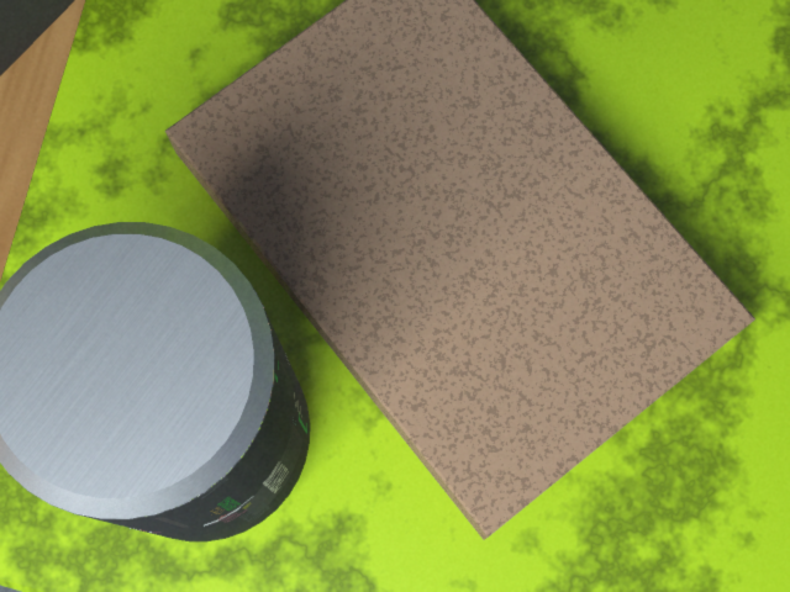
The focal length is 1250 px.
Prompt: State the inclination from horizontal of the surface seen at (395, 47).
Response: 0 deg

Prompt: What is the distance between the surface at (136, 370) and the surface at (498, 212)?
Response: 14.9cm

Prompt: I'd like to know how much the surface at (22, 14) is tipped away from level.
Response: 90 deg

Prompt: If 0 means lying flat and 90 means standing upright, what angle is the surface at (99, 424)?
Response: 0 deg

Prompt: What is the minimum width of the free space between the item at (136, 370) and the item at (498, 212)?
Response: 1.4cm

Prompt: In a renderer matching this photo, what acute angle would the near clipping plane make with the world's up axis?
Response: 76 deg

